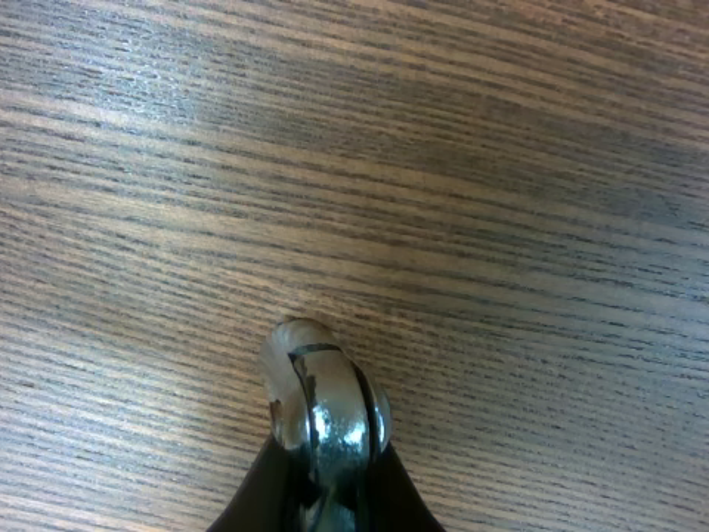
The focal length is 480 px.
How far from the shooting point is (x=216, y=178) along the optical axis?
0.091m

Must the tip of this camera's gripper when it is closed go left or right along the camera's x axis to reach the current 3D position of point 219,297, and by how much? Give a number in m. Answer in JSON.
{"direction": "left", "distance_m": 0.022}

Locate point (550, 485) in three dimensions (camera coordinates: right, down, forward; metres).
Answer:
(0.045, 0.051, 0.113)

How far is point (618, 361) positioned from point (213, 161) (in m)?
0.095

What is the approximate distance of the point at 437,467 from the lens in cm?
10.9

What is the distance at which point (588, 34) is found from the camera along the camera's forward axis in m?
0.092

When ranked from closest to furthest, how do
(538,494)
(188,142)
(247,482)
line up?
1. (247,482)
2. (188,142)
3. (538,494)

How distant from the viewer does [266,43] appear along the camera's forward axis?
0.087m

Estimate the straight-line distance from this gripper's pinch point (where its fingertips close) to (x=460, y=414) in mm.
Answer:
31

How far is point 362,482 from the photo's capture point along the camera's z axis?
67 millimetres

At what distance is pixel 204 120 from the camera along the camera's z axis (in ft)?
0.291

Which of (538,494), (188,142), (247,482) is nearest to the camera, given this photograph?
(247,482)

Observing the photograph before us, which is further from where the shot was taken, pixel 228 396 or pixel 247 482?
pixel 228 396

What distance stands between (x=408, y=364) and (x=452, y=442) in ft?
0.072

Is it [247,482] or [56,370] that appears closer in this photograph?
[247,482]

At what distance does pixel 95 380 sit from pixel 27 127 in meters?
0.052

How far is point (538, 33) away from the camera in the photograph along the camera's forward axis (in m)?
0.091

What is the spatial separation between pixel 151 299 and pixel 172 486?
4.4cm

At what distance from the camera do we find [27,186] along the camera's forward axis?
88mm

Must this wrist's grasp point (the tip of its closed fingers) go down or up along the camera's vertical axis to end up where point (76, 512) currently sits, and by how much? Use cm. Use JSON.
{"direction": "down", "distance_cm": 2.1}

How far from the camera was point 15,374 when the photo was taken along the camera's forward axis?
3.76 inches

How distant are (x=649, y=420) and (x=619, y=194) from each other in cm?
5.3

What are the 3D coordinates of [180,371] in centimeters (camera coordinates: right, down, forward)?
(-3.6, 2.2, 9.9)

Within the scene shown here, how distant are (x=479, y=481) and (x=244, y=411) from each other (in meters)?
0.056

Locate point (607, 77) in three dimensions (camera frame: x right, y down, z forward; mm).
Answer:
(48, -36, 93)

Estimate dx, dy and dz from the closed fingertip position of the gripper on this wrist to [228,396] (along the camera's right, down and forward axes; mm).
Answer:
(-21, -6, 6)
